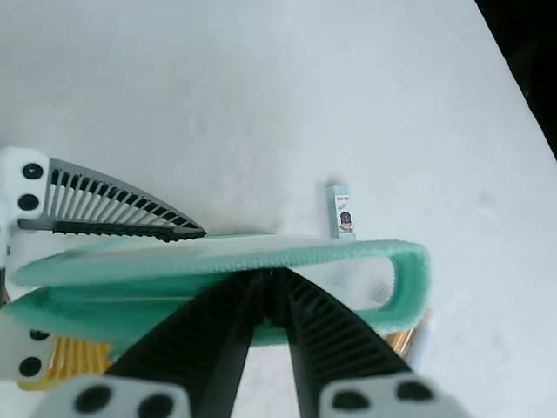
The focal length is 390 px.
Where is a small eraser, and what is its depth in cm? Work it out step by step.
Location: (341, 221)
Endpoints: (329, 214), (351, 211)
Size in pixels = √((351 − 329)² + (214 − 211)²) = 22 px
True size ≈ 1.8 cm
Depth = focal length × true size / size in pixels = 390 × 1.8 / 22 = 31.9 cm
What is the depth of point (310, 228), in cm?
31.3
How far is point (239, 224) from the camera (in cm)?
29.9
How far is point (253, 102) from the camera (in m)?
0.307
